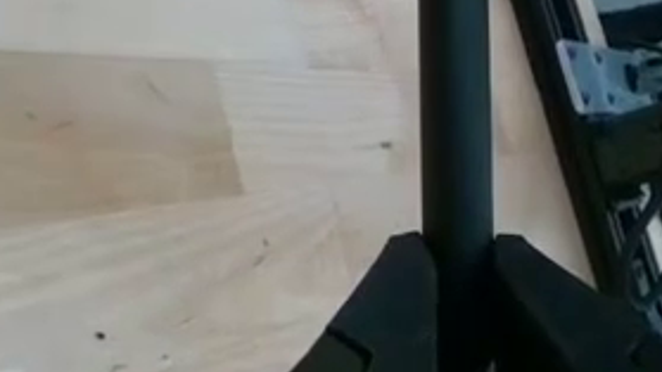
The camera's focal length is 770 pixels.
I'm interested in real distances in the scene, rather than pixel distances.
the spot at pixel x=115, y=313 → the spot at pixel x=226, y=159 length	7cm.
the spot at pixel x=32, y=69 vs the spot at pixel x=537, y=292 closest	The spot at pixel x=537, y=292.
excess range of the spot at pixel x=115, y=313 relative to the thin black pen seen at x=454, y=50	12cm.
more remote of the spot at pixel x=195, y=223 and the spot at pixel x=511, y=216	The spot at pixel x=511, y=216.
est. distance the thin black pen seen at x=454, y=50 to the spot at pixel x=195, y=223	16cm.
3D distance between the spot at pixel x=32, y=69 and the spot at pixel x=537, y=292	17cm.
